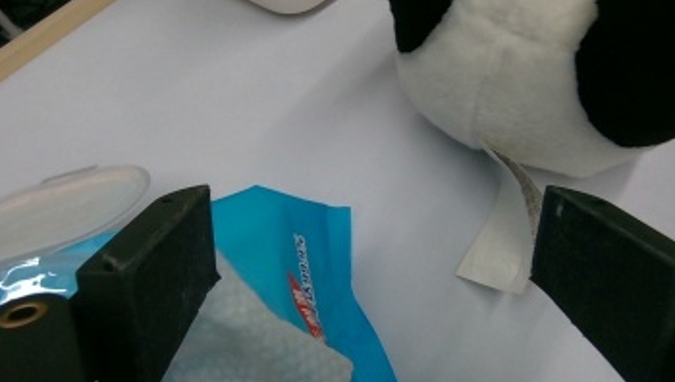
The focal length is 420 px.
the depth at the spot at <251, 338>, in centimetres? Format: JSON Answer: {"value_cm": 11.7}
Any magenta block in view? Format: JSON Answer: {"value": false}
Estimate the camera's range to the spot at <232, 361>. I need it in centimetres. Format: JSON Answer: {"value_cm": 10.6}
